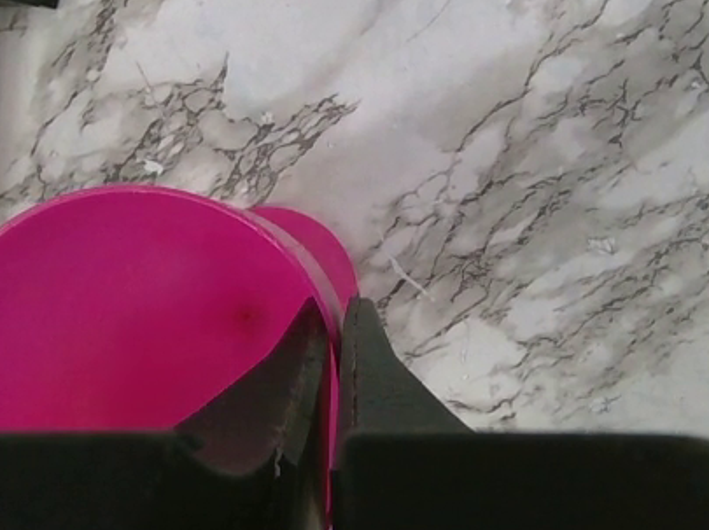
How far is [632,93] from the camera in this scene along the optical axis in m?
0.265

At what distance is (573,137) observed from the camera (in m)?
0.272

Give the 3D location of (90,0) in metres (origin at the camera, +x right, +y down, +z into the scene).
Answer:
(-0.113, -0.113, 0.289)

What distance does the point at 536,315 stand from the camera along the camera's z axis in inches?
11.36

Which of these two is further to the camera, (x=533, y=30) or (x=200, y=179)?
(x=200, y=179)

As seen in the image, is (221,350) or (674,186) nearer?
(221,350)

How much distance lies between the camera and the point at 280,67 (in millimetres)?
283

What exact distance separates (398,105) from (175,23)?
0.101 m

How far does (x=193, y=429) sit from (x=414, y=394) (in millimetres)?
29

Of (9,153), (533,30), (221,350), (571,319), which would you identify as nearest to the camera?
(221,350)

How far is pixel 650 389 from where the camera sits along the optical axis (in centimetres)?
28.8

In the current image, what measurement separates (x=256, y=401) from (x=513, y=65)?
21.9 cm

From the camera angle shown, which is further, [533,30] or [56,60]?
[56,60]

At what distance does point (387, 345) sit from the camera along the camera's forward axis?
0.114 metres

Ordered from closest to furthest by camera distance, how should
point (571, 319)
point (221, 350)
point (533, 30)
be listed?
point (221, 350), point (533, 30), point (571, 319)

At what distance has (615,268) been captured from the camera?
0.918 ft

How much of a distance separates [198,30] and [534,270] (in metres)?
0.173

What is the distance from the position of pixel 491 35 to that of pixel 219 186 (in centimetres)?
13.0

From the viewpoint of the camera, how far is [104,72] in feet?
0.966

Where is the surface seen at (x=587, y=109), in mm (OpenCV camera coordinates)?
(93, -62, 269)

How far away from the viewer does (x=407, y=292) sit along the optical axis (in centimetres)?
29.4

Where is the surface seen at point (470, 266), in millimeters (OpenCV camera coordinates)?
(49, 1, 288)
